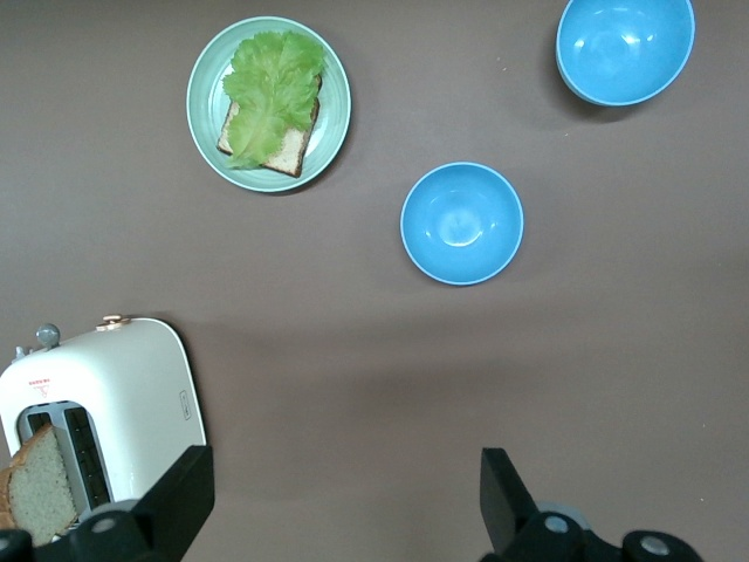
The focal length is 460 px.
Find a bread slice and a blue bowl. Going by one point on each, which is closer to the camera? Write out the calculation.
Bread slice: pixel (38, 506), depth ~ 44.3 cm
Blue bowl: pixel (623, 49), depth ~ 50.2 cm
Depths: 44.3 < 50.2
Closer: bread slice
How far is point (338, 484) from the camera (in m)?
0.608
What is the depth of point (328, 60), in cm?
52.6
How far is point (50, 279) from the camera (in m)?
0.610
